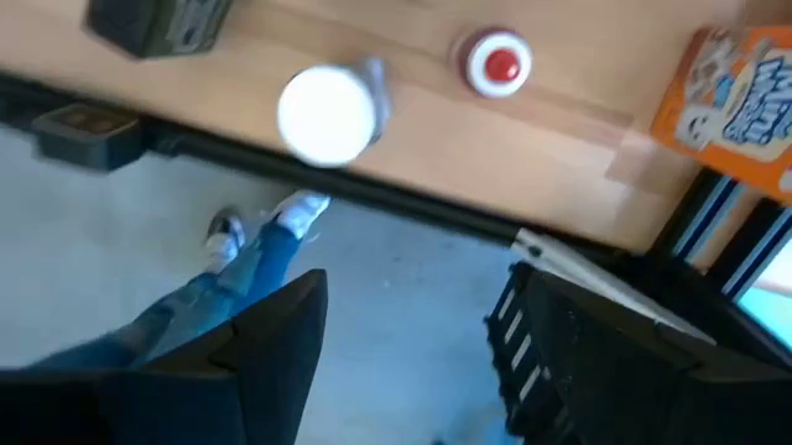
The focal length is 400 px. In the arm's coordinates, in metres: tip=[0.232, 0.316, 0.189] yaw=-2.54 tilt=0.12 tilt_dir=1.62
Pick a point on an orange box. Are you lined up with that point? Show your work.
Orange box: pixel (743, 105)
Where the gripper would land: (427, 121)
Gap right in the picture ≈ 0.166 m
Gap up in the picture ≈ 0.027 m
Picture right, in the arm's axes = (cos(yaw), sin(yaw)) = (cos(-2.54), sin(-2.54)) = (-0.824, -0.566)
Picture up, in the arm's axes = (-sin(yaw), cos(yaw)) = (0.566, -0.824)
Move = gap right × picture right + gap up × picture up = 0.166 × (-0.824, -0.566) + 0.027 × (0.566, -0.824) = (-0.122, -0.116) m
New position = tip + move = (0.232, 0.316) + (-0.122, -0.116) = (0.110, 0.200) m
Distance to move = √((-0.122)² + (-0.116)²) = 0.168 m
Lined up (within 0.02 m)? 0.168 ≥ 0.02, so no
